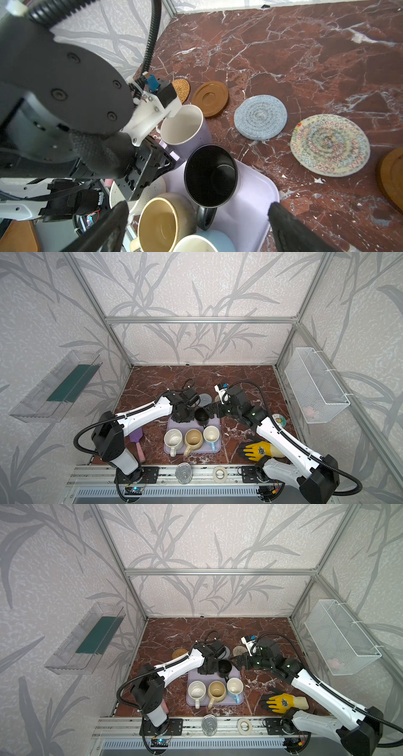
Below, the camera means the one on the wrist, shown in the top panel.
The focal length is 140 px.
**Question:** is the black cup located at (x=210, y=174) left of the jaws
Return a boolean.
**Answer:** false

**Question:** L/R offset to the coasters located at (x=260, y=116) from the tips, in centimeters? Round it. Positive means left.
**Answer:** -15

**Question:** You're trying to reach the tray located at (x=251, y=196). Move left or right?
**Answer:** right

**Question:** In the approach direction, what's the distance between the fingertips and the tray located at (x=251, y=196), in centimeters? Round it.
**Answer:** 12

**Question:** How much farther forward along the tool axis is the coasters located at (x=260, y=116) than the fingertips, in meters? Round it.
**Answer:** 0.23

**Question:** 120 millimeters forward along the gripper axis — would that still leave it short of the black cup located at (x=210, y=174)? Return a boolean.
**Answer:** true

